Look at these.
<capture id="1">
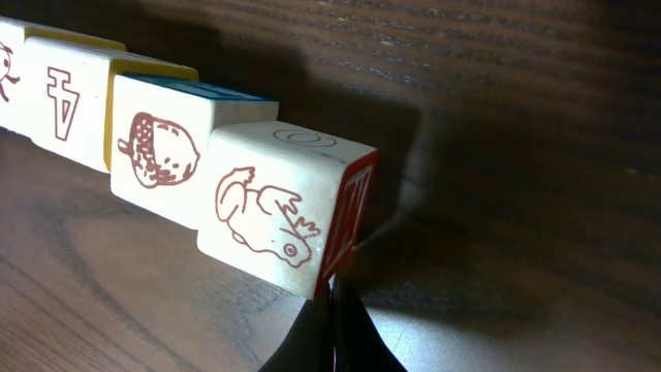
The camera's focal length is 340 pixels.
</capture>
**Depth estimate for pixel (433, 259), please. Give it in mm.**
Pixel (433, 259) is at a depth of 90 millimeters.

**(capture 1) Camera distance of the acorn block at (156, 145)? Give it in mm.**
The distance between the lens and the acorn block at (156, 145) is 78 millimeters.

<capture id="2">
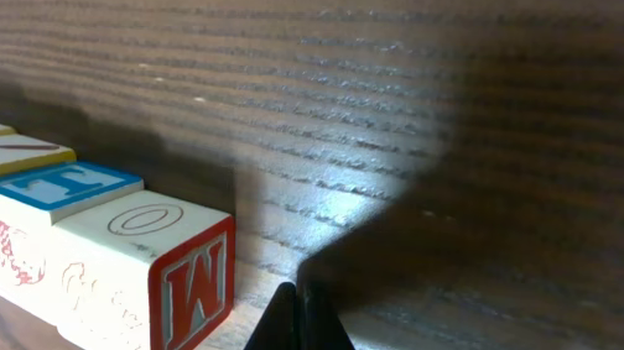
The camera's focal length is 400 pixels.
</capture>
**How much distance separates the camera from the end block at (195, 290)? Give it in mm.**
Looking through the camera, the end block at (195, 290) is about 91 millimeters away.

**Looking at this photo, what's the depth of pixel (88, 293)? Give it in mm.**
The range from the camera to pixel (88, 293) is 84 millimeters.

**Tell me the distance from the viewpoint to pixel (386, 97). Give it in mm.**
The distance between the lens and pixel (386, 97) is 79 millimeters.

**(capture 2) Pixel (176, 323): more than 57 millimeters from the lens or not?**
yes

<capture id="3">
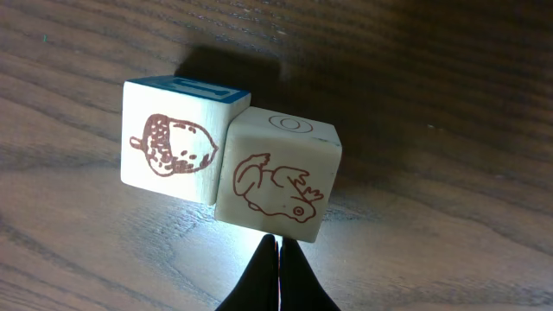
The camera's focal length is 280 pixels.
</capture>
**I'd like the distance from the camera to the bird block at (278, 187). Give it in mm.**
Along the camera's viewing axis, the bird block at (278, 187) is 76 millimeters out.

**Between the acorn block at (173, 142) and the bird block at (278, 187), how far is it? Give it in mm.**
Going straight from the bird block at (278, 187) to the acorn block at (173, 142) covers 31 millimeters.

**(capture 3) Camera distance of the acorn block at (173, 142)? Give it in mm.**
In camera coordinates, the acorn block at (173, 142) has a depth of 74 millimeters.

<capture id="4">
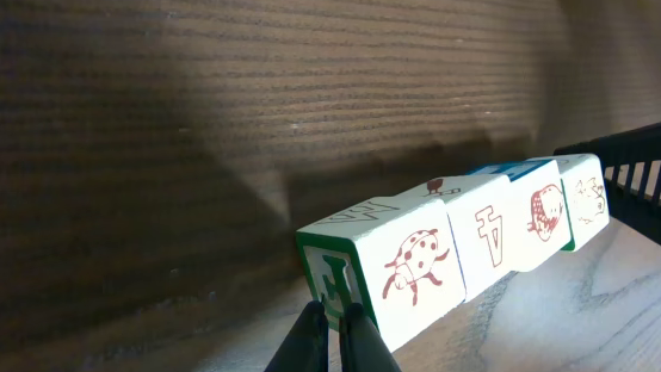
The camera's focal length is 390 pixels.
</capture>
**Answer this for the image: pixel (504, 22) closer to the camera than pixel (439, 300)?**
no

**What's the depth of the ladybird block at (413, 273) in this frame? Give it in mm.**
The ladybird block at (413, 273) has a depth from the camera of 93 millimeters.

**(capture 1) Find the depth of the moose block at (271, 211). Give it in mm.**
The distance from the camera to the moose block at (271, 211) is 69 millimeters.

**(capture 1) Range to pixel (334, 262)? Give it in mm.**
Along the camera's viewing axis, pixel (334, 262) is 78 millimeters out.

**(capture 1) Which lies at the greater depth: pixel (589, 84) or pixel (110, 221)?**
Ranking pixel (589, 84) and pixel (110, 221) by depth, the farther comes out as pixel (110, 221).

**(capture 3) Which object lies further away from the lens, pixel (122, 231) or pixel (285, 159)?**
Between pixel (285, 159) and pixel (122, 231), the one that lies farther from the camera is pixel (122, 231).

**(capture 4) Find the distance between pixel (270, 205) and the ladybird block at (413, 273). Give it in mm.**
The estimated distance from the ladybird block at (413, 273) to pixel (270, 205) is 42 millimeters.

